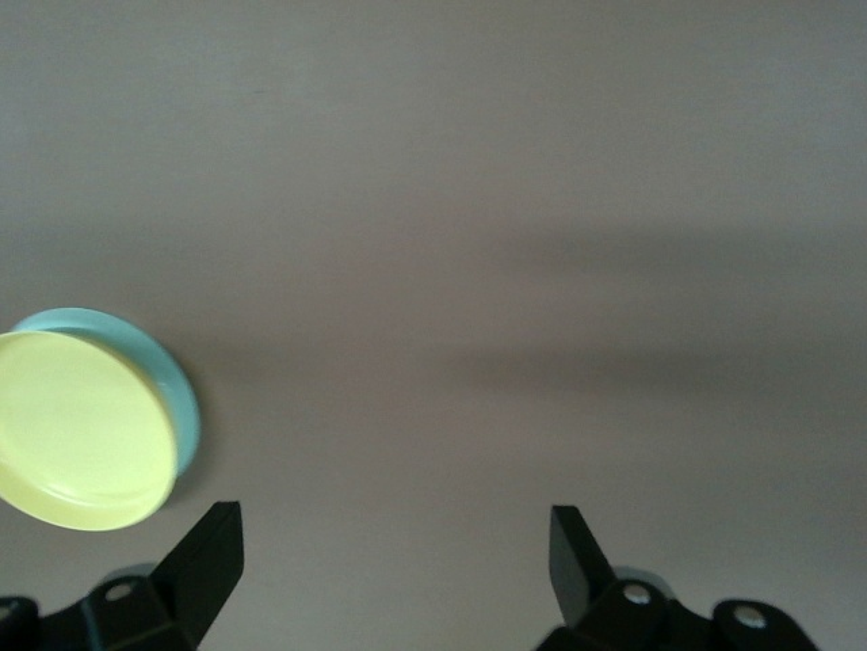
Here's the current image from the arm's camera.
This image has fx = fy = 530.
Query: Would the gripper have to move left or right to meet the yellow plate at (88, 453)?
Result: left
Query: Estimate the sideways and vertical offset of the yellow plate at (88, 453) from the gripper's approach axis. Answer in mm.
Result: left 293 millimetres / down 84 millimetres
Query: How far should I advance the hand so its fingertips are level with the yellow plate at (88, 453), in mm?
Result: 287 millimetres
